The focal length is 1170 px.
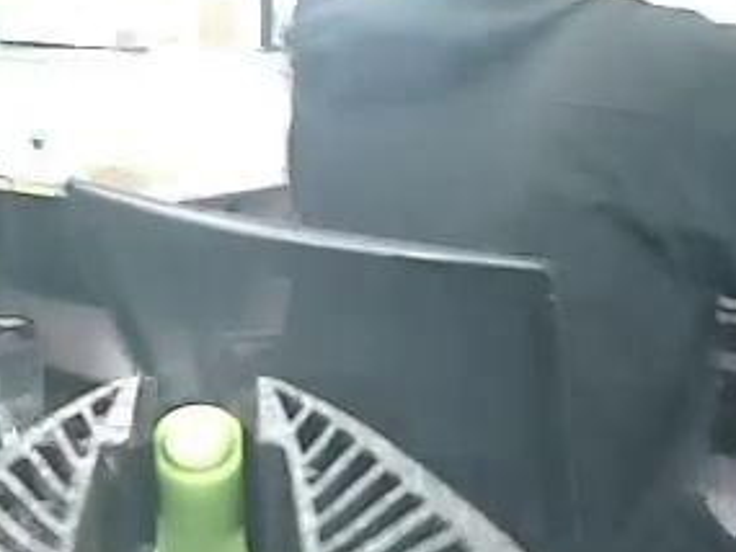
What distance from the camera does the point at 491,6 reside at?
838 millimetres

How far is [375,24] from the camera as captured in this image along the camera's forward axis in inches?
33.86

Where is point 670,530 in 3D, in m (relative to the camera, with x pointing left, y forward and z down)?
(-0.204, 0.835, 0.172)

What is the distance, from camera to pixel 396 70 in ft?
2.786

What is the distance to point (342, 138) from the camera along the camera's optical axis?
88.9 centimetres

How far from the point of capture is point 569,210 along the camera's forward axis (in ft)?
2.570

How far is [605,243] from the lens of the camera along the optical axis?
2.566 ft

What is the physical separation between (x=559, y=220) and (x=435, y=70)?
142mm

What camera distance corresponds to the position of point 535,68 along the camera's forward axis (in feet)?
2.629

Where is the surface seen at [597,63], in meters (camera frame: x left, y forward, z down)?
(-0.152, 0.786, -0.142)

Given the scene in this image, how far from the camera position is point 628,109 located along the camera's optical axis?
30.44 inches

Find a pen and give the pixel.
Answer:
(200, 517)
